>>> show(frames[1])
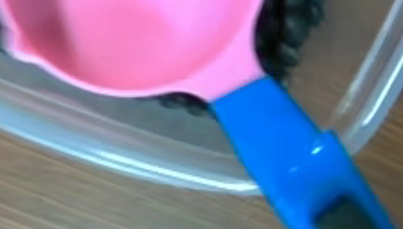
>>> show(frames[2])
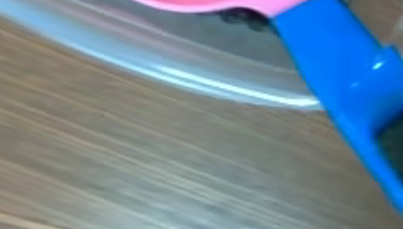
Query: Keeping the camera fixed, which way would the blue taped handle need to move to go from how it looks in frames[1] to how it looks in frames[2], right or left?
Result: Right
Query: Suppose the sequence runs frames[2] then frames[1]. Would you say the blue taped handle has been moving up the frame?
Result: No
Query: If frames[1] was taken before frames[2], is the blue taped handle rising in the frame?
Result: Yes
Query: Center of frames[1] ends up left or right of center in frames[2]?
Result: Right
